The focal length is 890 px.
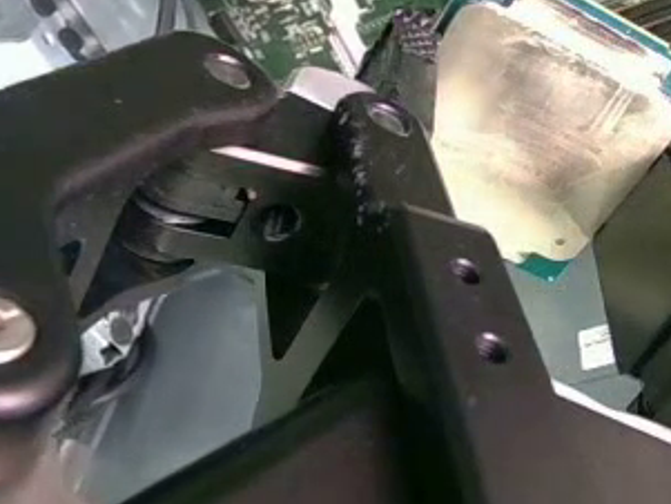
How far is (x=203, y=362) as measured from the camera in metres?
0.353

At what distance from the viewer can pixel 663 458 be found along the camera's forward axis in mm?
82

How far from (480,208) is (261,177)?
0.055 m

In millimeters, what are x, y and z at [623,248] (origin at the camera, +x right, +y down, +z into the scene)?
(47, 0, 139)

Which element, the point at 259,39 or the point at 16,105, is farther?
the point at 259,39

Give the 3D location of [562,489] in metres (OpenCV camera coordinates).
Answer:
(0.017, 0.018, 0.067)

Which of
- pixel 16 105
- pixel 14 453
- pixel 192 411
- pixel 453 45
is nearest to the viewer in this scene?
pixel 14 453

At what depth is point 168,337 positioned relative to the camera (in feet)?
1.248

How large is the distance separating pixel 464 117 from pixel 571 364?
138 millimetres

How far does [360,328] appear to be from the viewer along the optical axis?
0.092 m

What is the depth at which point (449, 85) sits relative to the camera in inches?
5.57

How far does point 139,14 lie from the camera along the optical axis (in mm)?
349

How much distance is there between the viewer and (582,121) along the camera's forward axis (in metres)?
0.138

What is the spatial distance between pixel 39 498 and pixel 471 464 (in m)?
0.031

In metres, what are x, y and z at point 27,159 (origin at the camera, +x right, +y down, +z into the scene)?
(-0.026, -0.008, 0.081)

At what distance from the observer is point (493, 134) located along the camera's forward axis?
0.144 metres

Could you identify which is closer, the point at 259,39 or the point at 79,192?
the point at 79,192

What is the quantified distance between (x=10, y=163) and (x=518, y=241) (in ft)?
0.310

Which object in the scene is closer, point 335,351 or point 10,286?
point 10,286

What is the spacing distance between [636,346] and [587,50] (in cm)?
4.6

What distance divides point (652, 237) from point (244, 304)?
25.5 centimetres

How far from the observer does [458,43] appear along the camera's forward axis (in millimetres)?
138

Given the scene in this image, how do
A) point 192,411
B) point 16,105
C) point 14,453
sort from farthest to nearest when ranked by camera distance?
point 192,411
point 16,105
point 14,453
